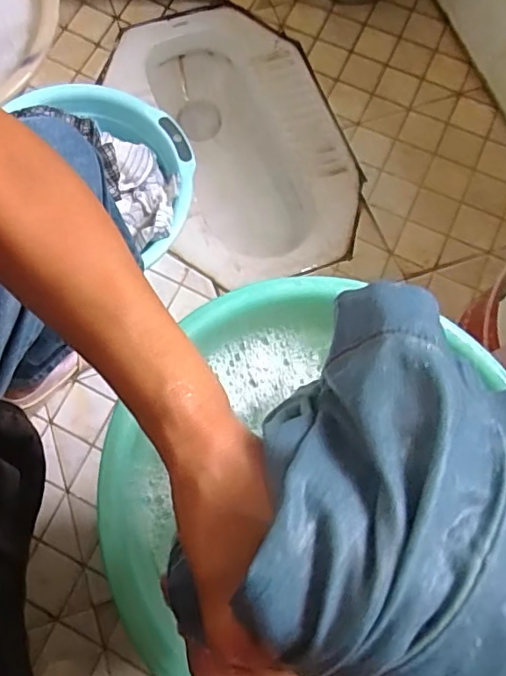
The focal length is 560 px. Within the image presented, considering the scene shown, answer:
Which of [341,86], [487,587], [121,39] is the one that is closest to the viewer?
[487,587]

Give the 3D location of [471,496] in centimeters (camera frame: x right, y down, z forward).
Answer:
(8.1, 5.9, 23.2)

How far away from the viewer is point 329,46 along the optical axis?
41.59 inches

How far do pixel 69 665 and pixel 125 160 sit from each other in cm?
67.4

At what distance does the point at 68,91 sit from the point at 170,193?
0.241 metres

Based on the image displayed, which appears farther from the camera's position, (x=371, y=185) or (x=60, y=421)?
(x=371, y=185)

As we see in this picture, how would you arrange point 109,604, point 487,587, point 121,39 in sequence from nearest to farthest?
point 487,587 < point 109,604 < point 121,39

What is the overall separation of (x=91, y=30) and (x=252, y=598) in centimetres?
104.7

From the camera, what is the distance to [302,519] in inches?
8.58

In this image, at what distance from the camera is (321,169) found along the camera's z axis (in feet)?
3.344

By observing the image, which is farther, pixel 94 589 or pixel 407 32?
pixel 407 32

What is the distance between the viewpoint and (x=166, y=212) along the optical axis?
0.759 m

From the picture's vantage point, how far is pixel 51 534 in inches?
29.55

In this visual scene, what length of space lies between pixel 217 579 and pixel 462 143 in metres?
1.005

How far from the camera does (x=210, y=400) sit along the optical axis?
26.5 centimetres

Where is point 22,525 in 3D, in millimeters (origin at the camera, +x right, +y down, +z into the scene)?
(-256, 205, 594)

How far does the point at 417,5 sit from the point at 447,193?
0.408 m

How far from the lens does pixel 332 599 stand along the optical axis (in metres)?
0.208

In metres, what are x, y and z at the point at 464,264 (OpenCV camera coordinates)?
(0.344, -0.127, 0.987)

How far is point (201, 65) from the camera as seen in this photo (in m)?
1.051

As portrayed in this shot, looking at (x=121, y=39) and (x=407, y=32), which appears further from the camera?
(x=407, y=32)

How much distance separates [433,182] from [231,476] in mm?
895

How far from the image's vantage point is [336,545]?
21.3 centimetres
